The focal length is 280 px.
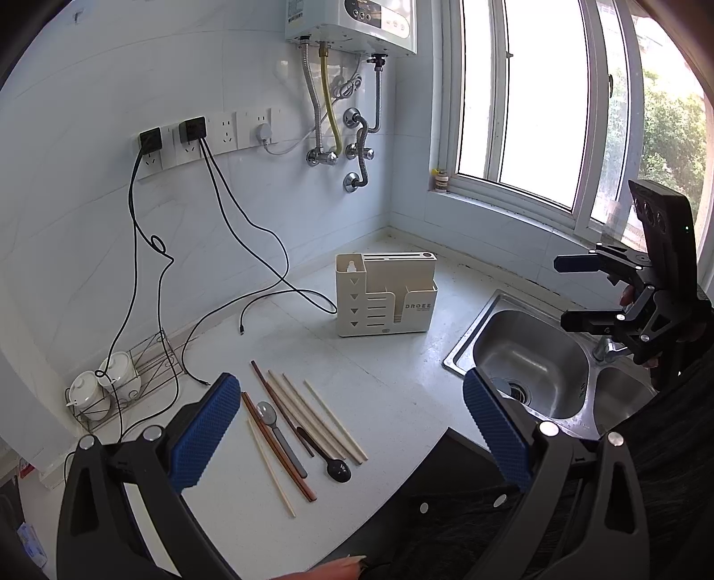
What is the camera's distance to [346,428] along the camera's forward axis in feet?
1.416

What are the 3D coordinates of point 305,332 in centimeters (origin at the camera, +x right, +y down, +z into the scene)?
(-10.9, 7.7, 62.4)

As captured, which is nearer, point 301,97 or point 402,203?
point 301,97

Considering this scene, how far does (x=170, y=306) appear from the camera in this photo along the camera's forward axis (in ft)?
1.749

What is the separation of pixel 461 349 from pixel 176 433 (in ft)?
1.944

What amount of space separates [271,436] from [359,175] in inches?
29.80

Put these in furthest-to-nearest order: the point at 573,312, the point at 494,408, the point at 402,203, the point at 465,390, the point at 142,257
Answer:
the point at 402,203 → the point at 142,257 → the point at 573,312 → the point at 465,390 → the point at 494,408

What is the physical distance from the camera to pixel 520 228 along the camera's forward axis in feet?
2.278

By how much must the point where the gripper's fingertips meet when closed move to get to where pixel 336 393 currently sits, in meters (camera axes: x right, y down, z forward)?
(-0.031, 0.141, 0.359)

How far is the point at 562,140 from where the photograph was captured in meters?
0.555

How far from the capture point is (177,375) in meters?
0.504

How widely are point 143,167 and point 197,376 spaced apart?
444mm

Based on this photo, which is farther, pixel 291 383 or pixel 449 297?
pixel 449 297

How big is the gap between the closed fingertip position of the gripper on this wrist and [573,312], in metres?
0.162

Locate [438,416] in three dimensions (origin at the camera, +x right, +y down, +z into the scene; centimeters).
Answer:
(15.3, 20.9, 44.3)

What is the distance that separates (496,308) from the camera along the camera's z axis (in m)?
0.691

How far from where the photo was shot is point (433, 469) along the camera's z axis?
43.6cm

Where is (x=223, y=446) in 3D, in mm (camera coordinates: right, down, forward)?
(-224, 255, 387)

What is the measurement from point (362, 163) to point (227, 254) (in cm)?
42.6

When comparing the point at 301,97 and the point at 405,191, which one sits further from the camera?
the point at 405,191

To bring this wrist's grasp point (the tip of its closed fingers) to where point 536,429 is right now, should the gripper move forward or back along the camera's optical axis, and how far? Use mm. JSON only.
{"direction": "back", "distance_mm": 67}

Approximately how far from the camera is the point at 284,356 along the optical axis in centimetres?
56.4

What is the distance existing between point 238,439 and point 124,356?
0.317 m

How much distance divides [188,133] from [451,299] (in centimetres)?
73.2

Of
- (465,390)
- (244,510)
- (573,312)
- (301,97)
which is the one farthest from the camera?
(301,97)

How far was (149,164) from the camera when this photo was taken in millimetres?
364

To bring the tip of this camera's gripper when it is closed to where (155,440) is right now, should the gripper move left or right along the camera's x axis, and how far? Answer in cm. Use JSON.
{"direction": "left", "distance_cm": 6.0}
